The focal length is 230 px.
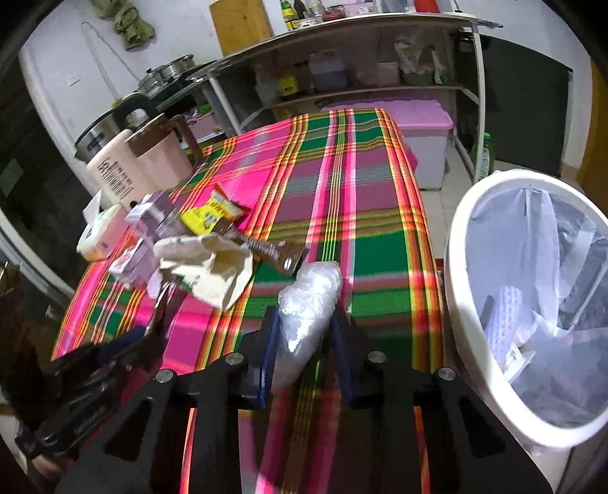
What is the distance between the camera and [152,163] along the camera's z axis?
320 mm

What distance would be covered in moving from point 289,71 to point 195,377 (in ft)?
3.993

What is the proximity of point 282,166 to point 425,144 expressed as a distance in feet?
2.177

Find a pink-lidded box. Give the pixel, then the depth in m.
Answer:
(410,122), 0.639 m

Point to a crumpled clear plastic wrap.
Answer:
(308, 300)

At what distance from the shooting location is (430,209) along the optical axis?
2.603 ft

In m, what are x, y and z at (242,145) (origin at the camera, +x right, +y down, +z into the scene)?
(-0.107, -0.197, 0.378)

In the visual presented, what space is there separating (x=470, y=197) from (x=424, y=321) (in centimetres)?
11.1

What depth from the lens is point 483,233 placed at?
0.166 meters

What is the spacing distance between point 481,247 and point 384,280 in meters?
0.120

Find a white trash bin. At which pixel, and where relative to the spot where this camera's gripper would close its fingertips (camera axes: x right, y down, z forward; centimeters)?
[460,266], offset (9.6, -3.0, -1.0)

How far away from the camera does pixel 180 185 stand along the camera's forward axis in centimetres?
37.0

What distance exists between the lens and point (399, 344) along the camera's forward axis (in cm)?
11.4

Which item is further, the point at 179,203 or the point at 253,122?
the point at 253,122

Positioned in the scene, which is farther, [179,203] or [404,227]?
[179,203]

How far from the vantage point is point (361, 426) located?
9.3 centimetres

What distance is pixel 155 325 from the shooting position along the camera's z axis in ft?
0.559

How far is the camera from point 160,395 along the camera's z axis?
0.178 ft

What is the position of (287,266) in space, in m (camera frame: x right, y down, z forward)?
(-0.010, 0.008, 0.167)

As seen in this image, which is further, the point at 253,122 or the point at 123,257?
the point at 253,122
